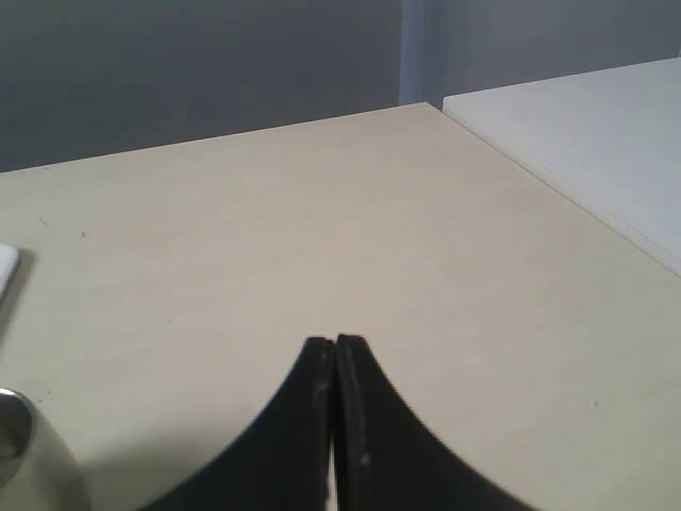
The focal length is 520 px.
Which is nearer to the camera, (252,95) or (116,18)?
(116,18)

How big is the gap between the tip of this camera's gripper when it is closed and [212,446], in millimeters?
218

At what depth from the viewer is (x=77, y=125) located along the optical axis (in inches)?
29.36

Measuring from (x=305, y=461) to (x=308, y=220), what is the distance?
0.43m

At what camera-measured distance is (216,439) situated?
1.012 feet

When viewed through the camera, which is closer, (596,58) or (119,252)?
(119,252)

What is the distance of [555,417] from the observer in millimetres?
313

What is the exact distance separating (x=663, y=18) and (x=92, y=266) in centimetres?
127.3

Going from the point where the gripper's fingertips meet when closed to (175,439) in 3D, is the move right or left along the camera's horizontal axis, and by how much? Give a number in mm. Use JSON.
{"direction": "left", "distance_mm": 96}

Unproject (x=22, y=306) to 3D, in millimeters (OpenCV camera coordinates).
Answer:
(-247, 56, 413)

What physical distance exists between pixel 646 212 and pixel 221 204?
405mm

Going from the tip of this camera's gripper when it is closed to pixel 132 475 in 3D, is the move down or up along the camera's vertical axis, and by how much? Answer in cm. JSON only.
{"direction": "down", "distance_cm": 10.1}

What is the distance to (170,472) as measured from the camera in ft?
0.96

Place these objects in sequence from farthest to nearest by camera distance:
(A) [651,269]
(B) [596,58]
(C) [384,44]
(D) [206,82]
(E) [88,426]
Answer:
1. (B) [596,58]
2. (C) [384,44]
3. (D) [206,82]
4. (A) [651,269]
5. (E) [88,426]

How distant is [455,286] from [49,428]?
286 millimetres

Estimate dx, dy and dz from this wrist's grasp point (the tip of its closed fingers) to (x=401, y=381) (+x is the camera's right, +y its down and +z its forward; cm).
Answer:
(4.1, 6.3, 21.8)

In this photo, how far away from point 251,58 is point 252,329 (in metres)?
0.55

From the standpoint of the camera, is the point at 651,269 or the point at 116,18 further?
the point at 116,18

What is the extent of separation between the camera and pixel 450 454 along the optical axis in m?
0.07

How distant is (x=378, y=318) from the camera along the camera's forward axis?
1.270 feet

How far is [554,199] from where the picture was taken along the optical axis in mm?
516

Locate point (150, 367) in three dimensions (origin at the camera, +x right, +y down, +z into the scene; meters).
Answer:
(-0.127, 0.090, 0.356)

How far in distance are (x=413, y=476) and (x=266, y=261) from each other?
0.39m

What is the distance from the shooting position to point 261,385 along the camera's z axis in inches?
13.38

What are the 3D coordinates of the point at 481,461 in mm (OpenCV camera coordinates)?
(79, 125, 292)

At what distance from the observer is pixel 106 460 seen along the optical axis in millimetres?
300

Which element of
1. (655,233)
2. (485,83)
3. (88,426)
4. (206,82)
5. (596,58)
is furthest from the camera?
(596,58)
